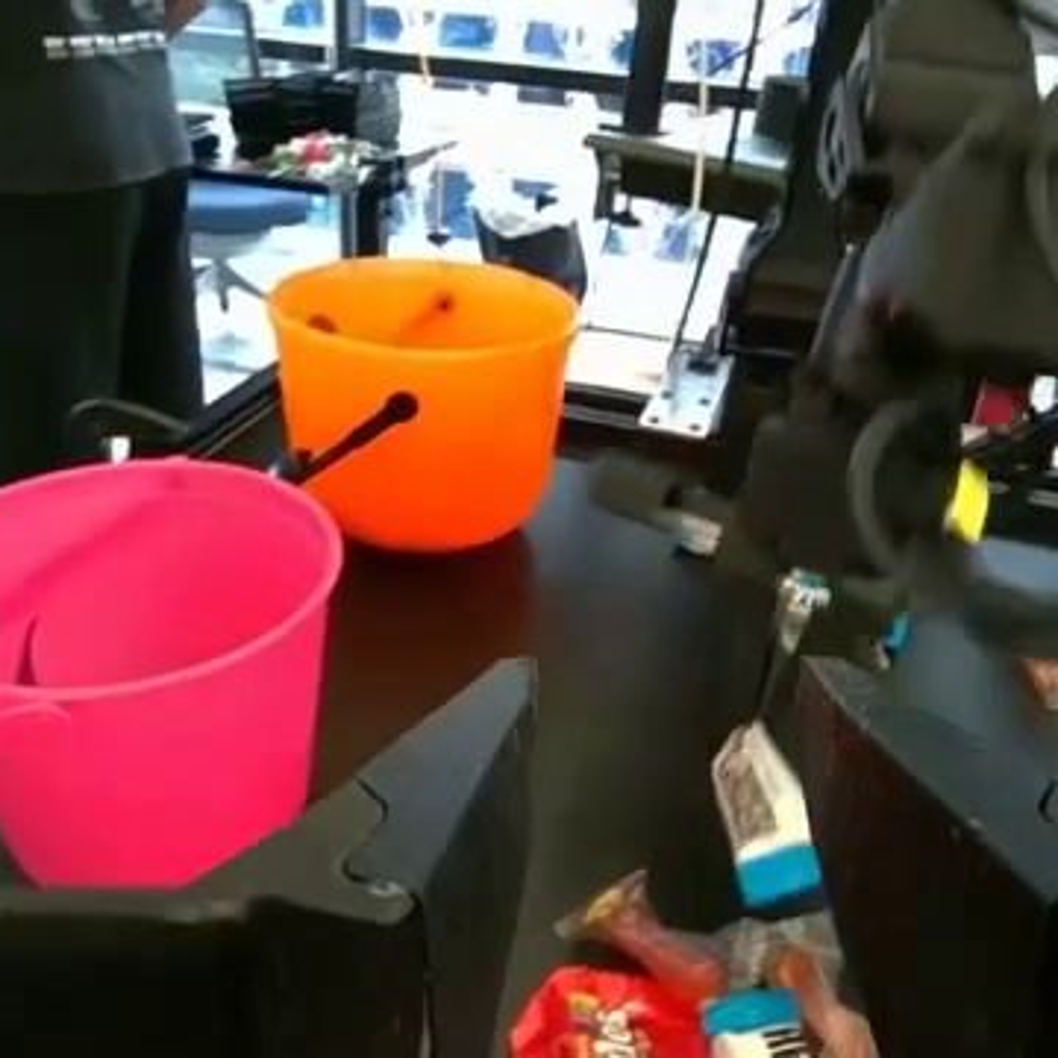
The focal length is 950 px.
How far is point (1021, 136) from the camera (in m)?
0.27
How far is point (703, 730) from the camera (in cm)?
44.4
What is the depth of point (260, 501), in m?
0.38
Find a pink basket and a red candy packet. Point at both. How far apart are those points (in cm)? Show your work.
Pink basket: at (101, 606), depth ≈ 39.2 cm
Red candy packet: at (595, 1012), depth ≈ 30.7 cm
Offset in the image plane ≈ 23.6 cm
Depth offset = 39.2 - 30.7 = 8.5 cm
Total distance = sqrt(offset in the image plane^2 + depth offset^2) = sqrt(23.6^2 + 8.5^2) = 25.1 cm
